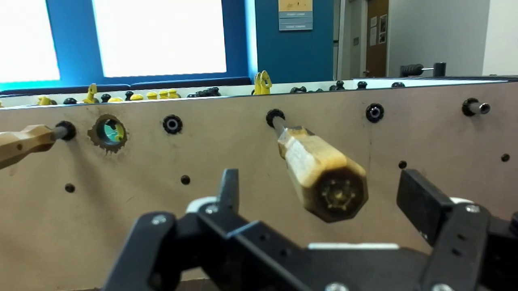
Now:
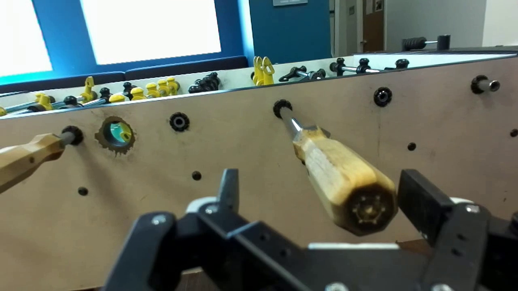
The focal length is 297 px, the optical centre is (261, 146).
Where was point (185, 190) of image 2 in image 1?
[173, 194]
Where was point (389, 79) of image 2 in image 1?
[381, 96]
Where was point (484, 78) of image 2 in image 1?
[475, 101]
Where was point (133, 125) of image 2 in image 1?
[126, 124]
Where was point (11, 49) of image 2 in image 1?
[22, 57]
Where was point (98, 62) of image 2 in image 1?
[105, 74]
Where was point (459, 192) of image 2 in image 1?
hidden
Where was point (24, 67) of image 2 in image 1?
[33, 75]
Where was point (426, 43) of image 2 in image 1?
[423, 69]
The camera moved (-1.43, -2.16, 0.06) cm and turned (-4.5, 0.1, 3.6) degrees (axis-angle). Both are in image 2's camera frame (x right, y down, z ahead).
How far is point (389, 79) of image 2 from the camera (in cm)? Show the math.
Match in image 1: (381, 96)
Lens distortion: small
With the camera's turn undone = (381, 96) rotated by (4.5, -0.1, -3.6) degrees = (378, 64)
Parallax in y = 64 − 79 = -15 px
Pixels from centre = 64 − 146 = -82 px
Depth = (focal length × move down − pixels from centre × move ahead) ÷ parallax = (297 × (-2.16) − (-82) × 0.06) ÷ (-15) = (-641.52 − (-4.92)) ÷ (-15) = -636.6 ÷ (-15) = 42.4 cm
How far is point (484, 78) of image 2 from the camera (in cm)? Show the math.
Match in image 1: (475, 101)
Lens distortion: small
With the camera's turn undone = (475, 101) rotated by (4.5, -0.1, -3.6) degrees = (474, 63)
Parallax in y = 63 − 78 = -15 px
Pixels from centre = 63 − 146 = -83 px
Depth = (focal length × move down − pixels from centre × move ahead) ÷ parallax = (297 × (-2.16) − (-83) × 0.06) ÷ (-15) = (-641.52 − (-4.98)) ÷ (-15) = -636.54 ÷ (-15) = 42.4 cm
